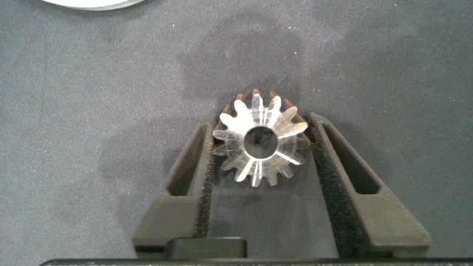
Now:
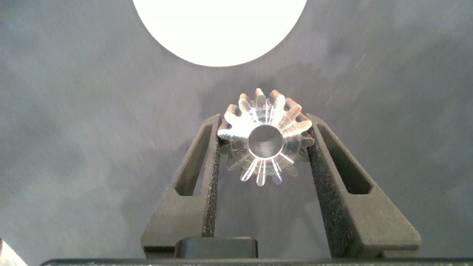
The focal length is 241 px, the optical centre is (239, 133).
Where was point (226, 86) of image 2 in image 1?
[126, 43]
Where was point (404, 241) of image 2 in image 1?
on the gripper
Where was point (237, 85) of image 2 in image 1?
[143, 39]
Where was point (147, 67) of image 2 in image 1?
out of view
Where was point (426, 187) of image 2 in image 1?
[462, 165]
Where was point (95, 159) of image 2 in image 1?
out of view
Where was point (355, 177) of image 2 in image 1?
on the gripper
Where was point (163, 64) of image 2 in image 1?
[19, 19]
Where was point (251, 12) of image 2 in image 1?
out of view
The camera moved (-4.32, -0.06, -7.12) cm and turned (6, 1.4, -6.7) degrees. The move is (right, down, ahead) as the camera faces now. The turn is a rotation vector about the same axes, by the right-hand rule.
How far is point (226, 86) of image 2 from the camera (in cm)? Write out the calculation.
In image 1: (126, 43)
Lens distortion: small
Without the rotation = (126, 43) rotated by (-6, -1.4, 6.7) degrees = (133, 57)
Parallax in x = 133 - 226 = -93 px
Pixels from centre = 133 - 239 = -106 px
Depth = (focal length * move right - pixels from centre * move ahead) / parallax = (241 * (-4.32) - (-106) * (-7.12)) / (-93) = (-1041.12 - 754.72) / (-93) = -1795.84 / (-93) = 19.3 cm
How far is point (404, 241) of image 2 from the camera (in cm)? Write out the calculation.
In image 1: it moves with the camera, so can't triangulate
Estimated depth ≈ 6.2 cm
